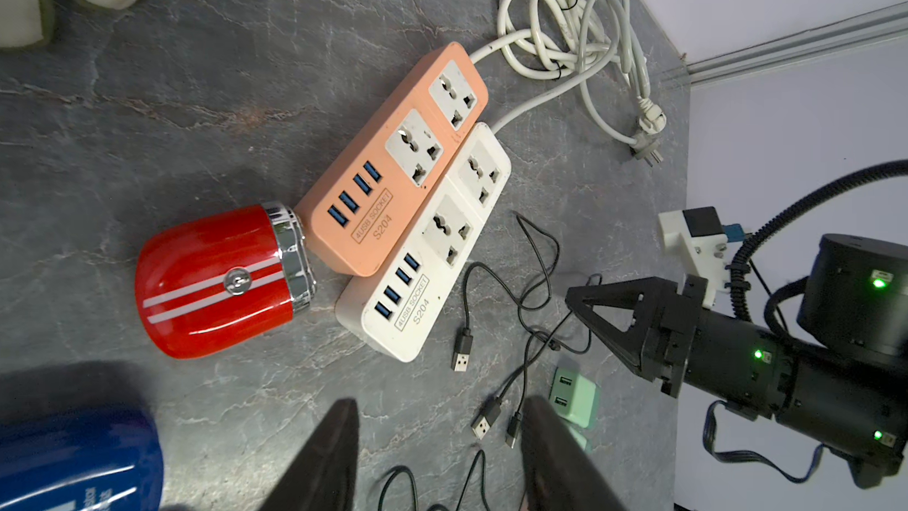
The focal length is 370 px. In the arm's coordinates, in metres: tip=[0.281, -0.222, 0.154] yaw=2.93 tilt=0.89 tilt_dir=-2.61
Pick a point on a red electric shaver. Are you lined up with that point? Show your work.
Red electric shaver: at (219, 282)
Where the gripper would land if lowered straight down: (278, 335)
Gap right in the image ≈ -0.027 m
Gap up in the image ≈ 0.026 m
Image right, in the arm's axes = (cos(yaw), sin(yaw)) = (cos(2.93), sin(2.93)) = (-0.978, 0.210)
Image up, in the arm's axes = (-sin(yaw), cos(yaw)) = (-0.210, -0.978)
Move = gap right · image right + gap up · image up = -0.027 · (-0.978, 0.210) + 0.026 · (-0.210, -0.978) = (0.021, -0.031) m
Target = tip + move = (0.281, -0.222) + (0.021, -0.031) = (0.302, -0.253) m
Length of the move = √(0.021² + (-0.031)²) = 0.037 m
Lined up (within 0.02 m)? 0.037 ≥ 0.02, so no
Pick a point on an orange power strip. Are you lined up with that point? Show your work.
Orange power strip: at (402, 155)
Where the gripper would land if lowered straight down: (278, 335)
Gap right in the image ≈ 0.067 m
Gap up in the image ≈ 0.089 m
Image right, in the arm's axes = (cos(yaw), sin(yaw)) = (cos(2.93), sin(2.93)) = (-0.978, 0.210)
Image up, in the arm's axes = (-sin(yaw), cos(yaw)) = (-0.210, -0.978)
Move = gap right · image right + gap up · image up = 0.067 · (-0.978, 0.210) + 0.089 · (-0.210, -0.978) = (-0.084, -0.073) m
Target = tip + move = (0.281, -0.222) + (-0.084, -0.073) = (0.197, -0.295) m
Length of the move = √((-0.084)² + (-0.073)²) = 0.111 m
Lined up (within 0.02 m)? 0.111 ≥ 0.02, so no
